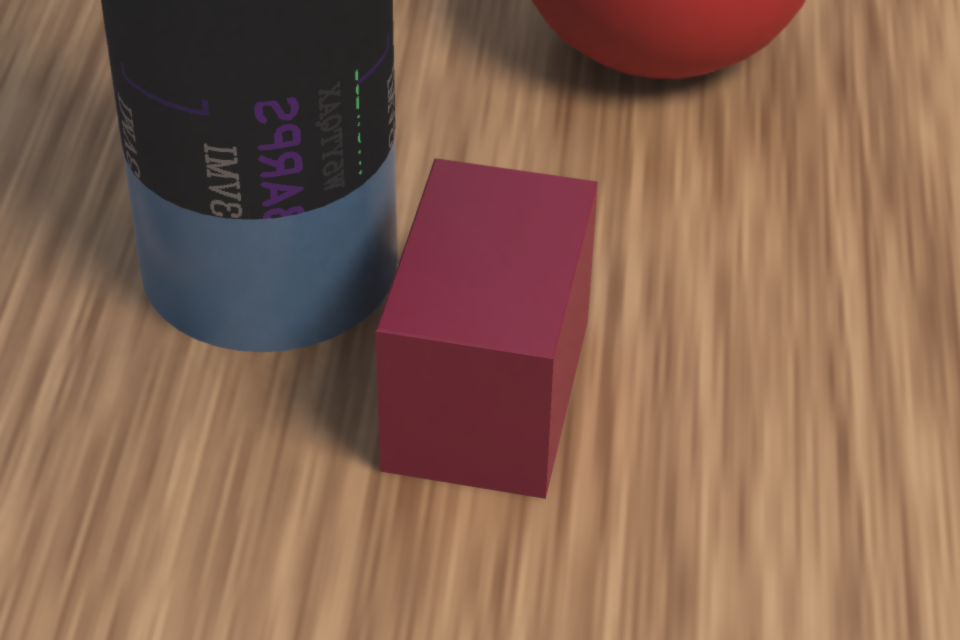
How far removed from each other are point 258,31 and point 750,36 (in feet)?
0.497

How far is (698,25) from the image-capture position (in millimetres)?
489

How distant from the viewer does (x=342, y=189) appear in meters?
0.432

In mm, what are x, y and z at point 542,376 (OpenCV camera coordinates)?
(12, 11, 401)

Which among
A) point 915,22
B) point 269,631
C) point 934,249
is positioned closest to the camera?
point 269,631

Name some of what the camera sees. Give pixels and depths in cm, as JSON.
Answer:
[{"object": "block", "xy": [485, 327], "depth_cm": 40.2}]

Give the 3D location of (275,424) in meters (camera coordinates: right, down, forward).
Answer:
(-0.044, 0.023, 0.441)

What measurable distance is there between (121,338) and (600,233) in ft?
0.379

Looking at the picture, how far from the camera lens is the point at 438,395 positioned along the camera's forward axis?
411mm

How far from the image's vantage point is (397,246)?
482mm

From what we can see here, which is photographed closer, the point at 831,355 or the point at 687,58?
the point at 831,355

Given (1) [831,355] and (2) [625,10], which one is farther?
(2) [625,10]

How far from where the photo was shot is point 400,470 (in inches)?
16.92

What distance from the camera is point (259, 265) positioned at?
0.438 meters

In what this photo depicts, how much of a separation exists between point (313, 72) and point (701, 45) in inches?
4.94

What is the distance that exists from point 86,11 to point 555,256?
7.47 inches

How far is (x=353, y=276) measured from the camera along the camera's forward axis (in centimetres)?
45.2

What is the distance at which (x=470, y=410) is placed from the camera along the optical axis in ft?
1.353
